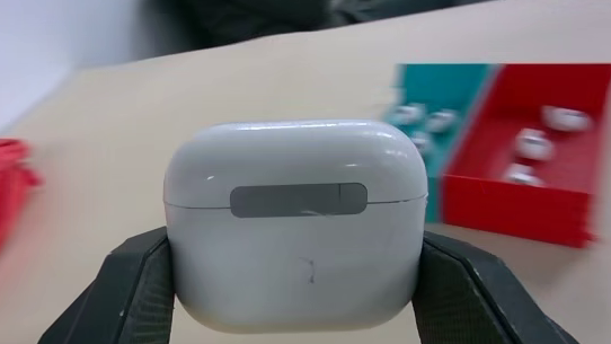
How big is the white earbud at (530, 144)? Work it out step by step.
Real size: about 2.3 cm
Endpoints: (515, 144), (552, 144)
Apparent size = 552 - 515 = 37 px
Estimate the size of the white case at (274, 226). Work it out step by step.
Real size: about 5.0 cm
Endpoints: (168, 230), (422, 221)
Apparent size = sqrt((422 - 168)^2 + (230 - 221)^2) = 254 px
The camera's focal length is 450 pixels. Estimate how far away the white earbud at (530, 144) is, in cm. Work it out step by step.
Depth = focal length * real size / apparent size = 450 * 2.3 / 37 = 28.0 cm
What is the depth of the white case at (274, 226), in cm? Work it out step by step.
Depth = focal length * real size / apparent size = 450 * 5.0 / 254 = 8.9 cm
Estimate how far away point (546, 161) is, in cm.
28.6
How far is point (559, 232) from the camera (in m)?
0.231
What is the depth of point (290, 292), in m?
0.090
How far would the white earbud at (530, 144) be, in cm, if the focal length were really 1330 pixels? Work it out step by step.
Depth = focal length * real size / apparent size = 1330 * 2.3 / 37 = 82.7 cm
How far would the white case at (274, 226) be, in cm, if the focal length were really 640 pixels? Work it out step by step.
Depth = focal length * real size / apparent size = 640 * 5.0 / 254 = 12.6 cm
